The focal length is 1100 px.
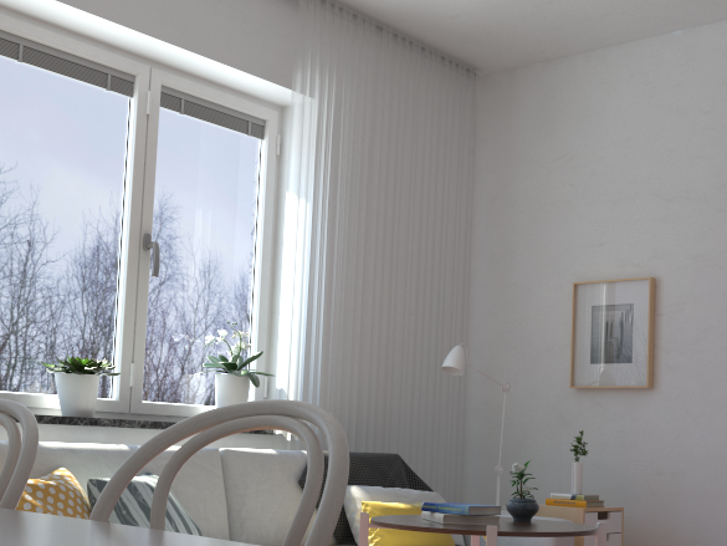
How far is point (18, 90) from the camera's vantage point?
4.35 m

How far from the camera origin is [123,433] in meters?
4.25

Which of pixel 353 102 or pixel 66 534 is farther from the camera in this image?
pixel 353 102

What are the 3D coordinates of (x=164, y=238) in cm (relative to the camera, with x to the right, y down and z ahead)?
(-84, -14, 479)

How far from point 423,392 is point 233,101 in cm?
166

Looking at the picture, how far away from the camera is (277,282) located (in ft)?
16.9

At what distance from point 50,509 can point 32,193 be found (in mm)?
1527

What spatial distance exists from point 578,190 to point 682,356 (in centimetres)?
104

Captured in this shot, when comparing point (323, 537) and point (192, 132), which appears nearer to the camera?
point (323, 537)

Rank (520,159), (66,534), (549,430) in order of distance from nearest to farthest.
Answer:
(66,534), (549,430), (520,159)

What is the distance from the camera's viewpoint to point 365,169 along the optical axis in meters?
5.26

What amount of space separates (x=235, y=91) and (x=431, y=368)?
164cm

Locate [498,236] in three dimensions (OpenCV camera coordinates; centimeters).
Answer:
(72, -19, 584)

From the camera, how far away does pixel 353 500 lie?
4440 millimetres

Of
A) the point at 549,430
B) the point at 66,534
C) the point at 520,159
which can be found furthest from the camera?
the point at 520,159

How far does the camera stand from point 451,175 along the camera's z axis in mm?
5753

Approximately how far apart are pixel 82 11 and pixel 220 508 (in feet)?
6.30

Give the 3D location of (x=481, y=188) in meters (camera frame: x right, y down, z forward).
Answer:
(0.64, -0.45, 5.97)

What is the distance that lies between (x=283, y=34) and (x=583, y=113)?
5.19ft

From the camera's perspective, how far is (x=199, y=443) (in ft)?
4.40

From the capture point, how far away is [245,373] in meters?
4.68

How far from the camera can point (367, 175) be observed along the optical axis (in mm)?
5250

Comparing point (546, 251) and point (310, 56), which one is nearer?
point (310, 56)
